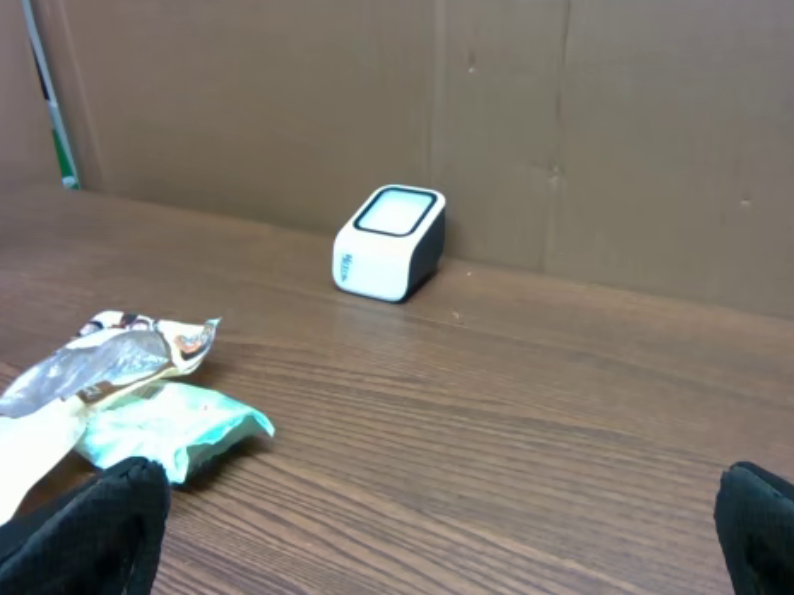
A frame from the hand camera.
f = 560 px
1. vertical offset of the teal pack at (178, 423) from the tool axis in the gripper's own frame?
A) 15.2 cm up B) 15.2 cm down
B) 15.2 cm down
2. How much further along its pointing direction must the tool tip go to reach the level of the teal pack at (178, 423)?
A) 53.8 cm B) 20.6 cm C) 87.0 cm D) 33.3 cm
B) 20.6 cm
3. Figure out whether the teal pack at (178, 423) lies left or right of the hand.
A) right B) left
B) left
